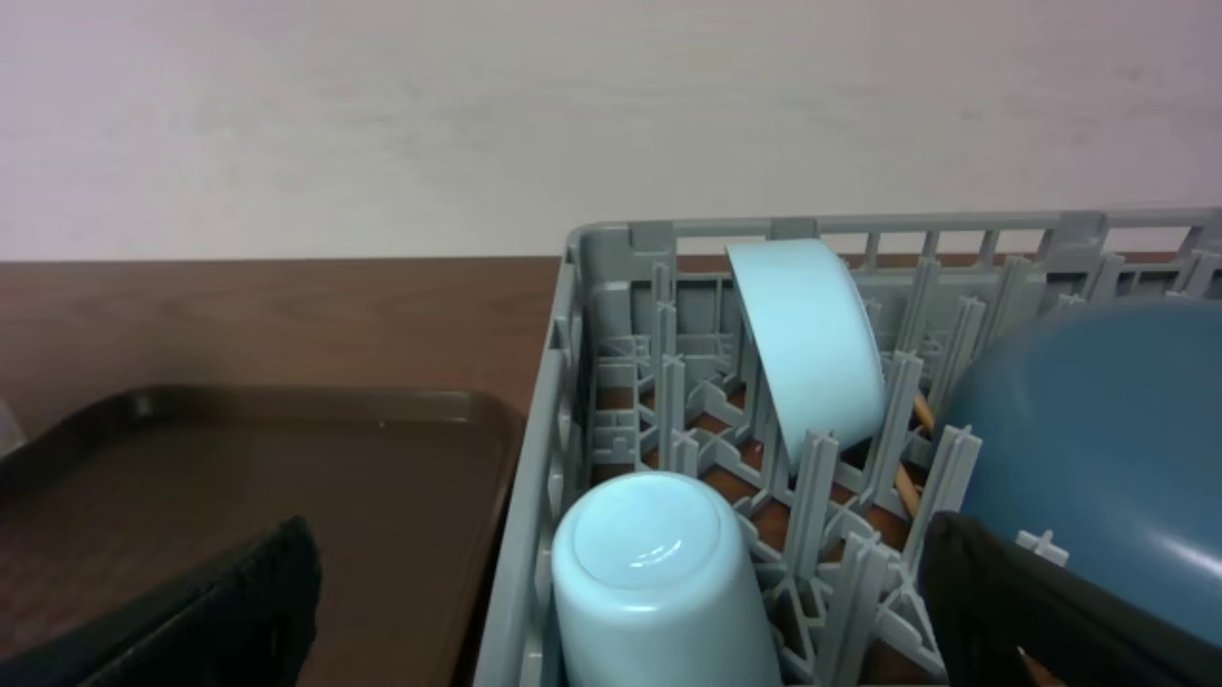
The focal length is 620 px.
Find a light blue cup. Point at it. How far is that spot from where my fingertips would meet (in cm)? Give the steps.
Where the fingertips would meet: pixel (604, 568), depth ≈ 9.5 cm
Light blue cup: pixel (659, 603), depth ≈ 15.9 cm
Forward = object depth - fingertip depth = 15.9 - 9.5 = 6.4 cm
Right of the fingertips ≈ 1.4 cm
Down from the fingertips ≈ 3.3 cm
Distance = sqrt(forward^2 + right^2 + down^2) = sqrt(6.4^2 + 1.4^2 + 3.3^2) = 7.3 cm
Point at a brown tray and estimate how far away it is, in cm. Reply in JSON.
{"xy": [180, 466], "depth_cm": 36.4}
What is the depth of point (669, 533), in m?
0.18
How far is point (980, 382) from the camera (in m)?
0.26
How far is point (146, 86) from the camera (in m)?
0.56
